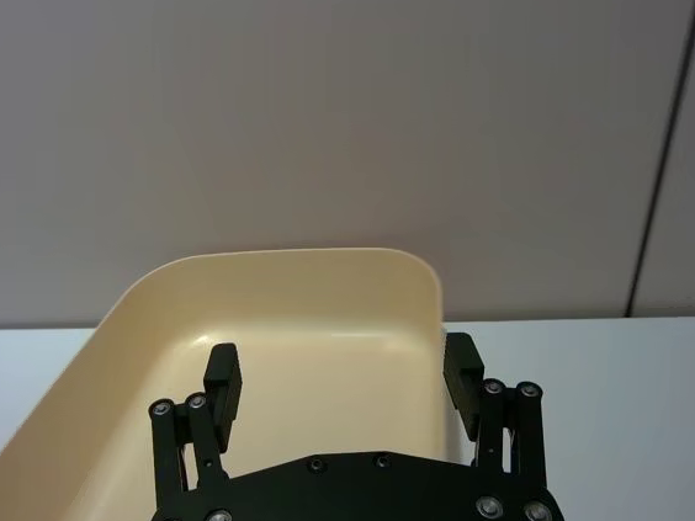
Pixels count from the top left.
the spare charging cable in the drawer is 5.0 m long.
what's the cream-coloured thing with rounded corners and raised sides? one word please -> tray
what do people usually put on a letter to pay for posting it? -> a postage stamp
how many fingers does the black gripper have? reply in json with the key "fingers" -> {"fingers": 2}
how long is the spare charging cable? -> the spare charging cable is 5.0 m long.
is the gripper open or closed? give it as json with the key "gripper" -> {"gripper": "open"}
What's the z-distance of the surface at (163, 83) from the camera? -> 30.6 cm
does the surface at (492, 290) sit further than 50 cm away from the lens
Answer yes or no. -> no
